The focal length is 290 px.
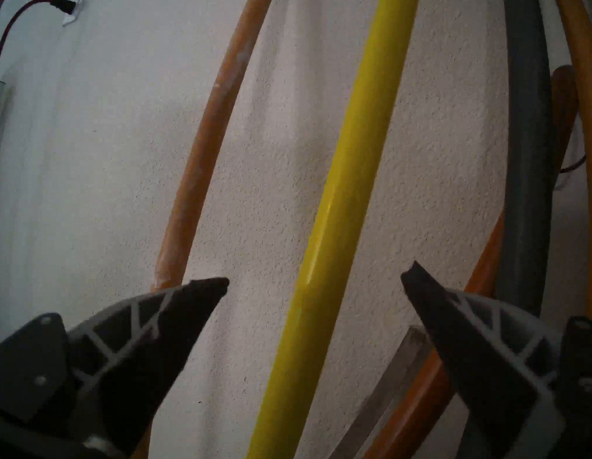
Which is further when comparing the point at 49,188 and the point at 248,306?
the point at 49,188

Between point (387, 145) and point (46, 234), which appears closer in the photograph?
point (387, 145)

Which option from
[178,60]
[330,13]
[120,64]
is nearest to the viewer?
[330,13]

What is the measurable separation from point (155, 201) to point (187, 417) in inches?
11.75

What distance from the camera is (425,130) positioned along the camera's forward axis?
25.7 centimetres

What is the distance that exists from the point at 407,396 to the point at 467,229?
0.152 metres

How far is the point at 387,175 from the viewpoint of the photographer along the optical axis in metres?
0.272

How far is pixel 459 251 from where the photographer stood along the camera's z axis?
250 millimetres

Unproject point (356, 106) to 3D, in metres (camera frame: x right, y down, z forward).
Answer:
(0.027, -0.056, 0.124)

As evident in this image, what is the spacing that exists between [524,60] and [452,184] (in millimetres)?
119

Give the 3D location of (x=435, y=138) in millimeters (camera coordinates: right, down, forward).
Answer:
(133, -86, 254)

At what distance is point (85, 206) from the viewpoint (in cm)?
44.4

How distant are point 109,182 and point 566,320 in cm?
59.2

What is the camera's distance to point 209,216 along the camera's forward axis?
34.9 centimetres

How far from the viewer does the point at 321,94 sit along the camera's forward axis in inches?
11.54

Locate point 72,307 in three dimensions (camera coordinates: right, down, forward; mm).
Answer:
(-395, 141, 468)

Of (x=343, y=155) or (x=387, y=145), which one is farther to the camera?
(x=387, y=145)

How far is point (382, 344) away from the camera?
0.278m

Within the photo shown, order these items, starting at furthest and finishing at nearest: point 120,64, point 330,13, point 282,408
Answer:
1. point 120,64
2. point 330,13
3. point 282,408

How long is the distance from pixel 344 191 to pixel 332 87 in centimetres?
21.8

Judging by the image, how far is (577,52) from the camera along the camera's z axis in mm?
129

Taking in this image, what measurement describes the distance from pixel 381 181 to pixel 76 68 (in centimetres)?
59.6

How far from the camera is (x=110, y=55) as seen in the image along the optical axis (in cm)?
42.3
